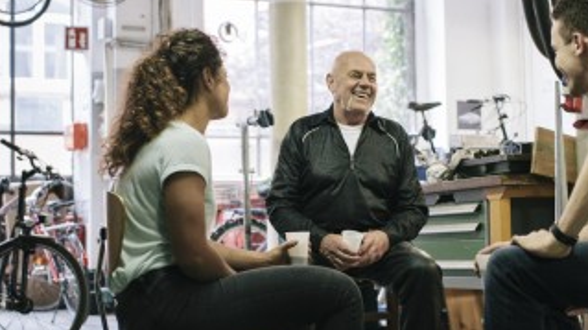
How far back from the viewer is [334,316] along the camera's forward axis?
232 cm

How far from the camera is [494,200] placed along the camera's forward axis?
13.7 ft

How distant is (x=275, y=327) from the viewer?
7.32ft

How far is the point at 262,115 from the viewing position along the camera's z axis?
5723mm

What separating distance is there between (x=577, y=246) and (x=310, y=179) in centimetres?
145

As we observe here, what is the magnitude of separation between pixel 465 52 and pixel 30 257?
8712mm

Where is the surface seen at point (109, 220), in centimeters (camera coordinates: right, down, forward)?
(-41, 12, 225)

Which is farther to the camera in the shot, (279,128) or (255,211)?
(255,211)

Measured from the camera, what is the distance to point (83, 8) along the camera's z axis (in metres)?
11.0

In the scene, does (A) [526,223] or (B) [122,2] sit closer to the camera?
(A) [526,223]

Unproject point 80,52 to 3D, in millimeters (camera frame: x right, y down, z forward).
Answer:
(-2294, -1206, 10919)

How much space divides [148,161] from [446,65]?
1061 cm

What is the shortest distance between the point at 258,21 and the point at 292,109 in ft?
19.4

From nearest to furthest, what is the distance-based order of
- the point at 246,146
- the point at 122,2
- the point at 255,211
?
1. the point at 246,146
2. the point at 255,211
3. the point at 122,2

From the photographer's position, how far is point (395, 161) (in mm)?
3544

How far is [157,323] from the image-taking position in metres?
2.20

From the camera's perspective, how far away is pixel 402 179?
3528 millimetres

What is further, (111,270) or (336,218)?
(336,218)

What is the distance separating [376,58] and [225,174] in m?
2.66

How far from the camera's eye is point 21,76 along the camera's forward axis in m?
11.3

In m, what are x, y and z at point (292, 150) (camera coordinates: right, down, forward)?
(-0.01, -0.05, 3.56)

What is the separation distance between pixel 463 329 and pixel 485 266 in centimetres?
288

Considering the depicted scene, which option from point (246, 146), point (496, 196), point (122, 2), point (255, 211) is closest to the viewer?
point (496, 196)
